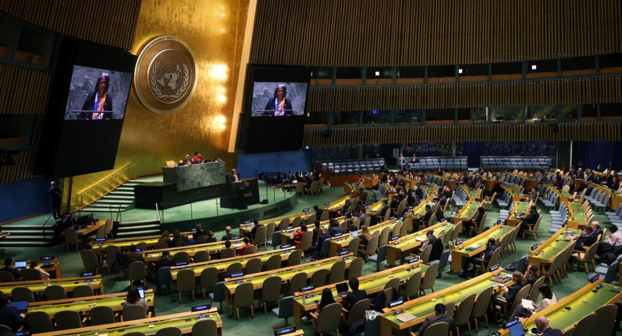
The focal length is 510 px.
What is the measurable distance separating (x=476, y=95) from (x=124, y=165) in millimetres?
18981

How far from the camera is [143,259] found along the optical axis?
38.4 ft

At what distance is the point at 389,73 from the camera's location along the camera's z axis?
29.9 meters

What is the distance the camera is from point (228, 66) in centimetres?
2459

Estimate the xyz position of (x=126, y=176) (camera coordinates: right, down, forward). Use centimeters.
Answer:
(-758, 35, 2094)

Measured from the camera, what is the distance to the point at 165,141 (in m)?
22.5

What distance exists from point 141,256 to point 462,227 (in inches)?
394

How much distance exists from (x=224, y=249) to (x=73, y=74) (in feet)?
25.6

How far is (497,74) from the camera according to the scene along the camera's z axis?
1145 inches

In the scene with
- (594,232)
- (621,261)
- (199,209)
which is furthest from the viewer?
(199,209)

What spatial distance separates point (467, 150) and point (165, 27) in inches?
796

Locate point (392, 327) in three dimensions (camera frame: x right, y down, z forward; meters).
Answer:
(1.19, 2.35, 7.51)

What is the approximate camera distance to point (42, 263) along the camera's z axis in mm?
11531

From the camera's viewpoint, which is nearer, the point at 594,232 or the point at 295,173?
the point at 594,232

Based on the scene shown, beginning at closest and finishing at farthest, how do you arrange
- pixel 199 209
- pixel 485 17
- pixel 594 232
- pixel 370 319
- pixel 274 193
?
pixel 370 319
pixel 594 232
pixel 199 209
pixel 274 193
pixel 485 17

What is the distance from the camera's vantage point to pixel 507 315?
29.1 feet

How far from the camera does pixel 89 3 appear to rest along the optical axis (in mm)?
15352

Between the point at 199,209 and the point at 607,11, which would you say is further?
the point at 607,11

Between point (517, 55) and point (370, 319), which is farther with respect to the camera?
point (517, 55)

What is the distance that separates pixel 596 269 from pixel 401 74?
2123 centimetres

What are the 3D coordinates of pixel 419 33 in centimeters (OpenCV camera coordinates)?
(592, -737, 2795)

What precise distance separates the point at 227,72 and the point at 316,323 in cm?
1830

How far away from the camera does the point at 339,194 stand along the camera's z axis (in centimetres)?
2603
